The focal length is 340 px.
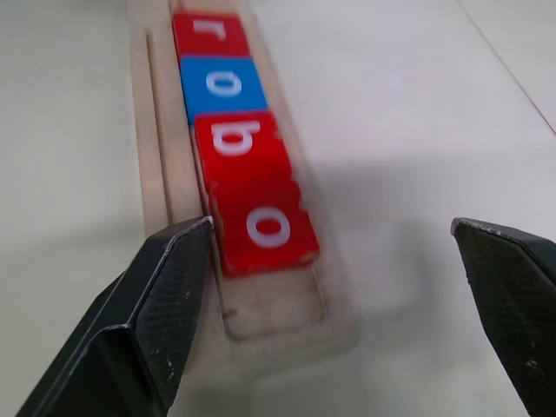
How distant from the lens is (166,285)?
69 millimetres

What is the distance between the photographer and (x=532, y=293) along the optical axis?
0.067 m

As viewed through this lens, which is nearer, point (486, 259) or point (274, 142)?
point (486, 259)

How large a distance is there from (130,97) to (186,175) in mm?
48

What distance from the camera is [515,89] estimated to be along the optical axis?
197 millimetres

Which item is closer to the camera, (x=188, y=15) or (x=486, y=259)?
(x=486, y=259)

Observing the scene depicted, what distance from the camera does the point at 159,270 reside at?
0.220ft

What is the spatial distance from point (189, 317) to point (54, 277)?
0.153 feet

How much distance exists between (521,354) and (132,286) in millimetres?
80

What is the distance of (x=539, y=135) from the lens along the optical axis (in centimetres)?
17.8

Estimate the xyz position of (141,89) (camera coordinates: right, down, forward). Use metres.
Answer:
(-0.051, -0.046, 0.132)

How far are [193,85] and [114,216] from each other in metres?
0.056

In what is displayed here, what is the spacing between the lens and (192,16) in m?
0.149

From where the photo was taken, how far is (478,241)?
88 mm

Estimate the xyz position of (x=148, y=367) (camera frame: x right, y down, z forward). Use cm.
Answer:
(-2.3, 2.9, 6.2)

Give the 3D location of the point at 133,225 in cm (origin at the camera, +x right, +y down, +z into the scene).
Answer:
(-4.5, 0.6, 11.0)

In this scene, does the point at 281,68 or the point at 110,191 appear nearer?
the point at 110,191

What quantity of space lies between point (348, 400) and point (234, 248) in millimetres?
55

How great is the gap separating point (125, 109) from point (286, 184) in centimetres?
7.2

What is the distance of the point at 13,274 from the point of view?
96 millimetres

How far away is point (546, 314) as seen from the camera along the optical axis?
0.064 metres
